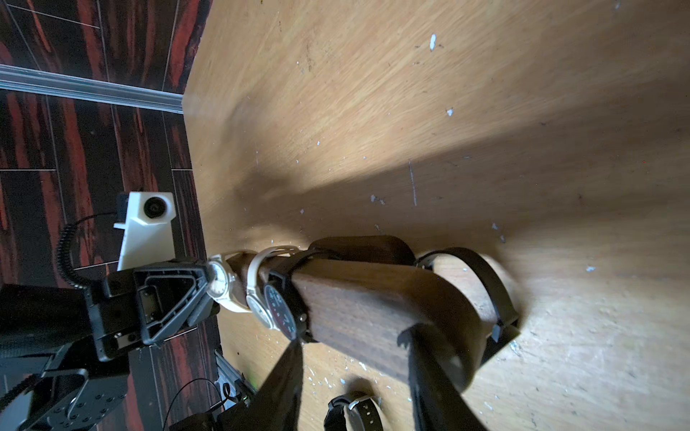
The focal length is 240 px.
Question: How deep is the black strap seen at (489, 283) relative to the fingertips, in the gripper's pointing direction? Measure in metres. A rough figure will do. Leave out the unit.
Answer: 0.04

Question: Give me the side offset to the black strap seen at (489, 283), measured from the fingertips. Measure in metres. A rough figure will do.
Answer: right 0.07

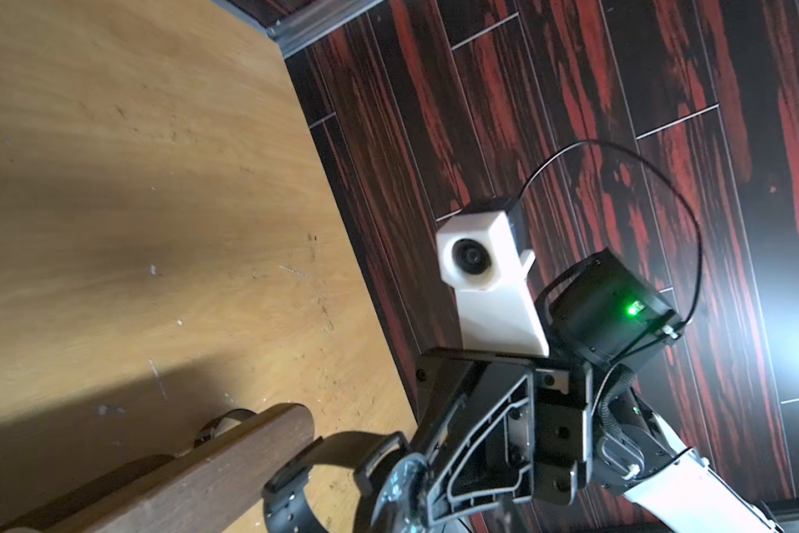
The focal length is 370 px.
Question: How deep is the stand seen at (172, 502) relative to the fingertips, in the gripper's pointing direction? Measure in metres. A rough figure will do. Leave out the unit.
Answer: 0.07

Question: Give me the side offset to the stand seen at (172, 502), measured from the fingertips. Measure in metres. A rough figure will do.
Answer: left 0.15

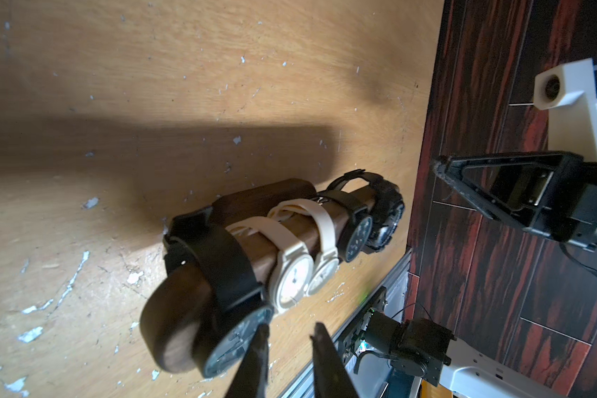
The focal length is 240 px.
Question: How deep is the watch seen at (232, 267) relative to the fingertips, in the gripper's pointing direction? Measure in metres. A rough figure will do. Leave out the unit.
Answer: 0.02

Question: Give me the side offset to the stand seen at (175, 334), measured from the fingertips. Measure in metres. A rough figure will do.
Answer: left 0.04

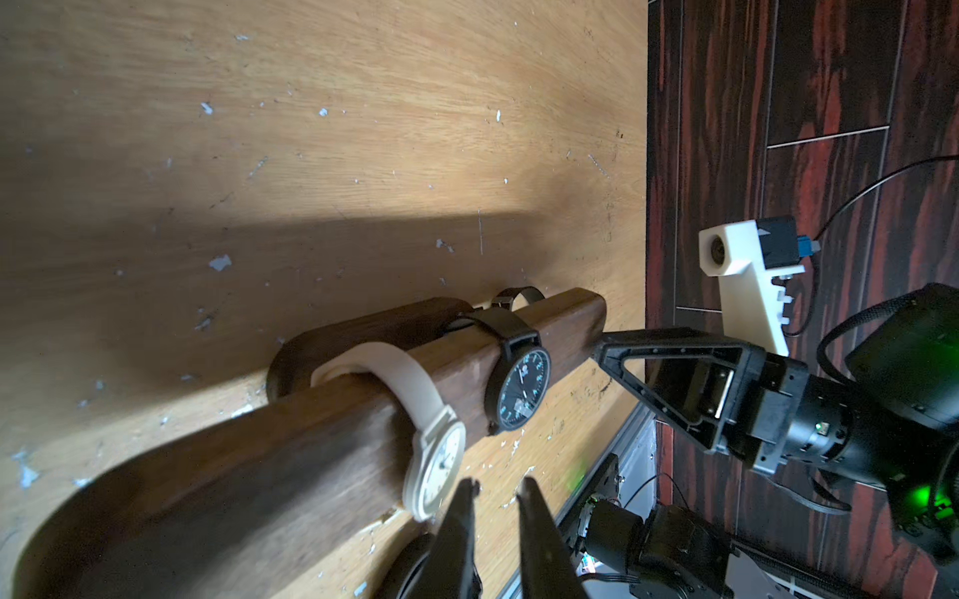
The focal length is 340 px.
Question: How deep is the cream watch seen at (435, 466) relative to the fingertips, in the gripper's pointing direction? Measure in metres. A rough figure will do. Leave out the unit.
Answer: 0.02

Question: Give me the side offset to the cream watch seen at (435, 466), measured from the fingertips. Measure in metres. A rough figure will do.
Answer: left 0.02

